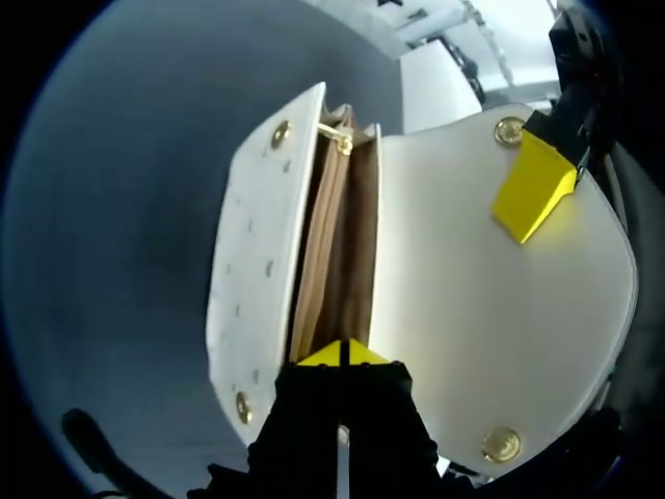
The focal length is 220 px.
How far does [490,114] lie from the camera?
0.084 metres

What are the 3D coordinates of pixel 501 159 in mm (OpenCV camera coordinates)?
(78, -50, 81)

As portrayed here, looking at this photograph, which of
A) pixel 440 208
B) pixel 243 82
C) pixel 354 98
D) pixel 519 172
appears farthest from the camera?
pixel 354 98

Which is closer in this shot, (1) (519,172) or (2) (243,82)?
(1) (519,172)

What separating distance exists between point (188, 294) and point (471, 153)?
24.4 cm

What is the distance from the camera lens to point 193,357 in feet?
0.549

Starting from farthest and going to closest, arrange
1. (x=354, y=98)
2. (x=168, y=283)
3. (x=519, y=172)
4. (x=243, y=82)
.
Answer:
1. (x=354, y=98)
2. (x=243, y=82)
3. (x=168, y=283)
4. (x=519, y=172)

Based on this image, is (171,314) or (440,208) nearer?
(440,208)

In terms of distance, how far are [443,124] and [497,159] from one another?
34.8cm

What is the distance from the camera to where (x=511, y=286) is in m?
0.079

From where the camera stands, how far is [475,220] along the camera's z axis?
0.095 m

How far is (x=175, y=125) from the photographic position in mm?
144

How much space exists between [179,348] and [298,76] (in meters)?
0.374

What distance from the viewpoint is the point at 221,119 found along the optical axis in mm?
178

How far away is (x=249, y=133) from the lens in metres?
0.203

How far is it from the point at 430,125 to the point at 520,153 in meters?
0.382

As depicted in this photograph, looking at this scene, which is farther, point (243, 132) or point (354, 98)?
point (354, 98)

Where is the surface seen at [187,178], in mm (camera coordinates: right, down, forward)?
(-150, -78, 163)

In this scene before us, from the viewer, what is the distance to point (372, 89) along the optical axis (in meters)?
0.344

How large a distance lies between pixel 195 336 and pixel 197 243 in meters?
0.090

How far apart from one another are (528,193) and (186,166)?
256 millimetres

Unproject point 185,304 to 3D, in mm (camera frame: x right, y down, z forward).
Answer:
(-148, 42, 167)

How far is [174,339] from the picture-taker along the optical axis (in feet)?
0.510
